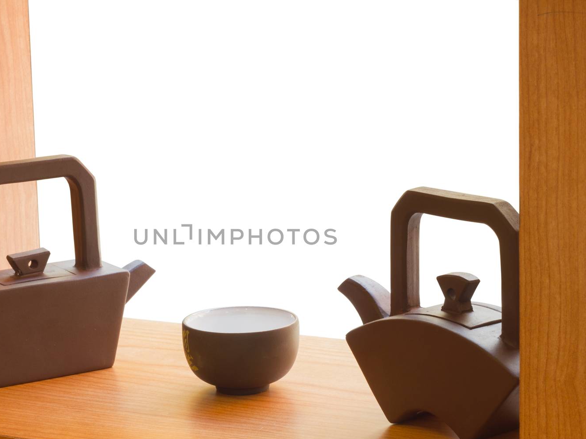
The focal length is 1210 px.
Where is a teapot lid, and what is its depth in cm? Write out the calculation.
Location: (461, 302)
Edge pixels: (411, 309), (501, 316)
Span in the image = √((501 - 411)² + (316 - 309)²) = 90 px
Physical span ≈ 5.1 cm
Distance = focal length × physical span / span in the image = 1210 × 5.1 / 90 = 68.6 cm
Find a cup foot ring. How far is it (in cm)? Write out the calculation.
Location: (242, 390)
Edge pixels: (217, 391), (267, 389)
Span in the image = √((267 - 217)² + (391 - 389)²) = 50 px
Physical span ≈ 3.2 cm
Distance = focal length × physical span / span in the image = 1210 × 3.2 / 50 = 77.4 cm
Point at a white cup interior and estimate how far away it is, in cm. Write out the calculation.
Location: (240, 319)
Edge pixels: (182, 321), (296, 317)
Span in the image = √((296 - 182)² + (321 - 317)²) = 114 px
Physical span ≈ 7.4 cm
Distance = focal length × physical span / span in the image = 1210 × 7.4 / 114 = 78.5 cm
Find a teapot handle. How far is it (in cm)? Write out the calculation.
Location: (459, 212)
Edge pixels: (390, 219), (518, 276)
Span in the image = √((518 - 390)² + (276 - 219)²) = 140 px
Physical span ≈ 7.9 cm
Distance = focal length × physical span / span in the image = 1210 × 7.9 / 140 = 68.3 cm
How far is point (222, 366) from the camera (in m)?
0.745
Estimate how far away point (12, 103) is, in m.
0.908
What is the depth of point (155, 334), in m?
0.900
